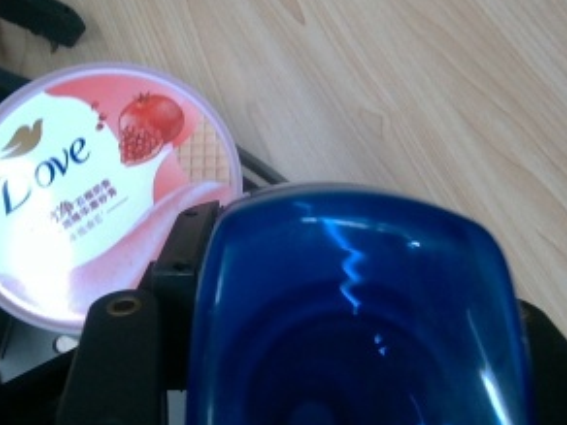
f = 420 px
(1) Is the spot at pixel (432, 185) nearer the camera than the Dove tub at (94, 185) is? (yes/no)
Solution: No
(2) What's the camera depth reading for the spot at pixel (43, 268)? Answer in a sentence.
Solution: From where the picture was taken, the spot at pixel (43, 268) is about 12.8 cm away.
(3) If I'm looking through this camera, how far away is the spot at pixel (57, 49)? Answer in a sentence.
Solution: The z-distance from the camera to the spot at pixel (57, 49) is 23.1 cm.
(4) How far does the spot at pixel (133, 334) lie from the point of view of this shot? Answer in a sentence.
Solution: Seen from the camera, the spot at pixel (133, 334) lies at a depth of 6.6 cm.
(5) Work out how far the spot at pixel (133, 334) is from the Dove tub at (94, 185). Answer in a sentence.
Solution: The Euclidean distance from the spot at pixel (133, 334) to the Dove tub at (94, 185) measures 8.6 cm.
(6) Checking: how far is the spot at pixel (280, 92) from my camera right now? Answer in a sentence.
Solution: The camera sees the spot at pixel (280, 92) at a depth of 23.9 cm.
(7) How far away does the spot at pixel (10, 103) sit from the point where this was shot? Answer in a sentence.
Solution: The camera is separated from the spot at pixel (10, 103) by 14.1 cm.
